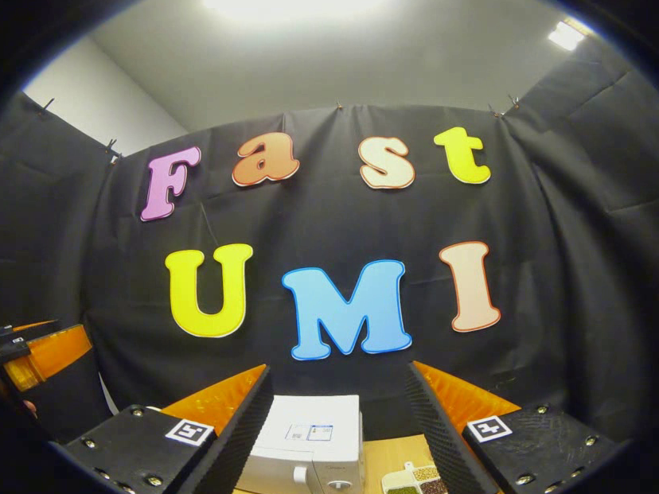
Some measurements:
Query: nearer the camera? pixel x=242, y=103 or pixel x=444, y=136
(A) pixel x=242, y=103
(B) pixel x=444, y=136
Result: (B) pixel x=444, y=136
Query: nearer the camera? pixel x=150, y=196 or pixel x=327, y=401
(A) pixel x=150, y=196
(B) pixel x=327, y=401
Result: (B) pixel x=327, y=401
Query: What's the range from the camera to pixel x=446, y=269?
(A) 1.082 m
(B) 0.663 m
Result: (B) 0.663 m
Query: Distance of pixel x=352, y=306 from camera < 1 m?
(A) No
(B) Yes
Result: (B) Yes
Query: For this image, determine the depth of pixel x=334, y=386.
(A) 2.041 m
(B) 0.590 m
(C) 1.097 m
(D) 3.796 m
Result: (B) 0.590 m
